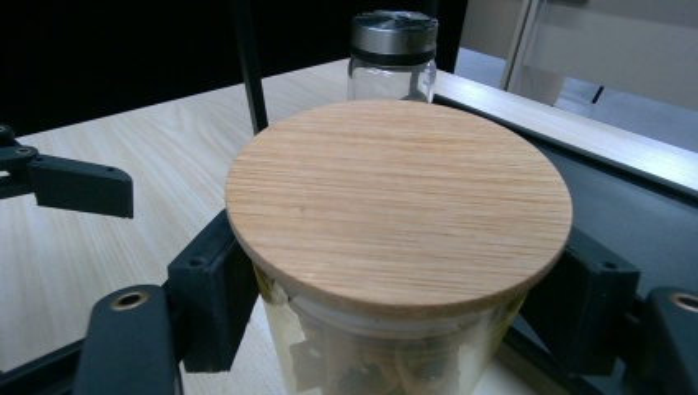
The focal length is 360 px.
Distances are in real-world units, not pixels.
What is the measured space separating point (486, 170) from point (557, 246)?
0.071 feet

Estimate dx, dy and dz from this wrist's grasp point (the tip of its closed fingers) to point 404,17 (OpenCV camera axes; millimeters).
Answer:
(24, -113, 98)

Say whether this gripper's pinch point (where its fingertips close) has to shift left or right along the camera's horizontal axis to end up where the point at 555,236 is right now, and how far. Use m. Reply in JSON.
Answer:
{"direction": "right", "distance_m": 0.026}

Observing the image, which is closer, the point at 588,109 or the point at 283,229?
the point at 283,229

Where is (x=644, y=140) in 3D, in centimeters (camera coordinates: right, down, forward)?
(29.0, -5.6, 34.9)

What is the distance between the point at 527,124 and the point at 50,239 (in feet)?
1.36

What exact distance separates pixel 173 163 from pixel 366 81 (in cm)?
18.0

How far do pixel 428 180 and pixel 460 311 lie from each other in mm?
28

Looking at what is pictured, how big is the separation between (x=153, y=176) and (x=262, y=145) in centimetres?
24.0

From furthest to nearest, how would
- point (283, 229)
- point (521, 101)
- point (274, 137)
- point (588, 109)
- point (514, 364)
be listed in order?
point (588, 109) → point (521, 101) → point (514, 364) → point (274, 137) → point (283, 229)

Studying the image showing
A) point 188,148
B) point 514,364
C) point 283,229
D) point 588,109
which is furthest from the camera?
point 588,109

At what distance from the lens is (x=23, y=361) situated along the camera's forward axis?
16.1 cm

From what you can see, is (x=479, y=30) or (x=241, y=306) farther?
(x=479, y=30)

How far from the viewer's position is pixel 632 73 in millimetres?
1247

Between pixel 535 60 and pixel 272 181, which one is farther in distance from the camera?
pixel 535 60

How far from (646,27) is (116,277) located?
1.59 m

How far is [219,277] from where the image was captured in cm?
6.6

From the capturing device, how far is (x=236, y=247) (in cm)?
7.4

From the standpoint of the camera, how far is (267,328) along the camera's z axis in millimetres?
177

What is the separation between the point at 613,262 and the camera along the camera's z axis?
0.219 ft

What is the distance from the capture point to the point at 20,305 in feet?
0.60

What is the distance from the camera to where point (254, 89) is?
0.829ft

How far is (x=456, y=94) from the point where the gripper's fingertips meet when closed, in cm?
36.9

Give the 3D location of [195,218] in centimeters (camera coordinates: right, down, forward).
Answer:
(-10.4, 1.3, 24.2)

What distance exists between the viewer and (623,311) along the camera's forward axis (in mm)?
67

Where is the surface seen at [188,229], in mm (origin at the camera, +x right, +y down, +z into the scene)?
(-104, 20, 232)

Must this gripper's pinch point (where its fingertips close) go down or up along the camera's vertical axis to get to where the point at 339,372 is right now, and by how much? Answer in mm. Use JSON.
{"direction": "down", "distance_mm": 26}
